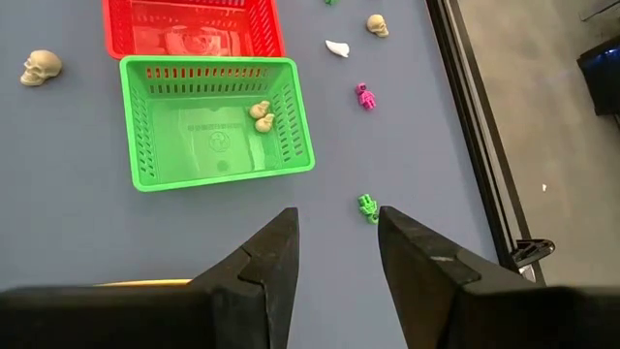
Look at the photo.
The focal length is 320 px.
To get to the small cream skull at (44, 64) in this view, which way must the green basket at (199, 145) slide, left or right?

left

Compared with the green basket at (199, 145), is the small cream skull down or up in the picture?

up

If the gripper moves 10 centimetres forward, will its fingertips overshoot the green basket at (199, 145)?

no

